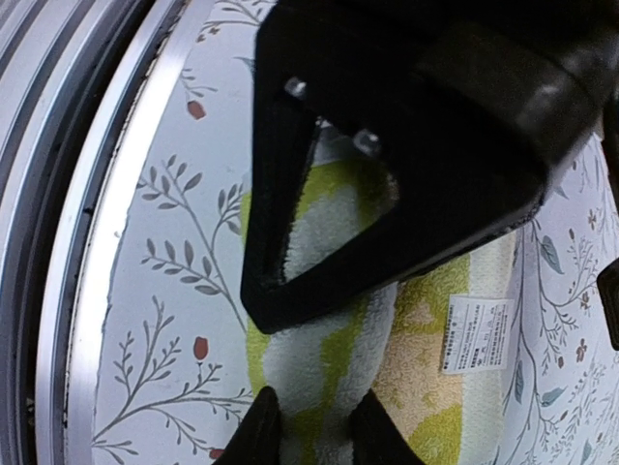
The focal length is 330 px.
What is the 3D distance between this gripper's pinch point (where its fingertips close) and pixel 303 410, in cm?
2.1

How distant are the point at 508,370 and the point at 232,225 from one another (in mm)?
157

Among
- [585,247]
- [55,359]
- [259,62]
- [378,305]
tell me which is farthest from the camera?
[585,247]

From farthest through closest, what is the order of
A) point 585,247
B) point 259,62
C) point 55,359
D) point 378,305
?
point 585,247, point 55,359, point 378,305, point 259,62

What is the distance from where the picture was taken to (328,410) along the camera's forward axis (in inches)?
2.89

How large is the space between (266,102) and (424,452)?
0.435 feet

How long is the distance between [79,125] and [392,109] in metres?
0.139

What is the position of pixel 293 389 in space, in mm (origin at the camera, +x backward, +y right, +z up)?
(-79, -5, -41)

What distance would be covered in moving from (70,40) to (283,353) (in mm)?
152

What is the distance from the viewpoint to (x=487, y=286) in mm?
118

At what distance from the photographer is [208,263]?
11.1cm

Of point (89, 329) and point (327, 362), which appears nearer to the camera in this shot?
point (327, 362)

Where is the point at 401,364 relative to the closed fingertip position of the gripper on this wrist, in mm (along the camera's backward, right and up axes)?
(-17, 32, 3)

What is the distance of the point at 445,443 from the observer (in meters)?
0.106

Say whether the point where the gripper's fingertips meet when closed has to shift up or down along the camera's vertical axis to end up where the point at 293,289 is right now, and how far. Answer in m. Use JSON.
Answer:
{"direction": "up", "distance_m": 0.039}

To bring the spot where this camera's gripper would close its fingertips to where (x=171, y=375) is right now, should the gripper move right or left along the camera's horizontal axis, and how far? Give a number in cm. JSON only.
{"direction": "left", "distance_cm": 5.2}

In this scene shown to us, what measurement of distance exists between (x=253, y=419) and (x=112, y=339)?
0.213 feet

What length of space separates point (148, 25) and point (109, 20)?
0.021m

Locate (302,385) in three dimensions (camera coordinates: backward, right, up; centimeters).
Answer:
(-7.8, -0.2, -3.9)

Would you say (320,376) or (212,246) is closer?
(320,376)

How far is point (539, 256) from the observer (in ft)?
0.509

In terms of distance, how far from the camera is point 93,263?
0.335 ft

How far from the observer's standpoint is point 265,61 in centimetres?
6.1

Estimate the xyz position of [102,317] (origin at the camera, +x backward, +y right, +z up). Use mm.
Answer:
(-99, -75, -31)

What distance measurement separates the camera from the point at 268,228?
80mm

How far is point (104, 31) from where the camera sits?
0.108m

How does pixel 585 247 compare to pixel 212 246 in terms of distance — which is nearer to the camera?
pixel 212 246
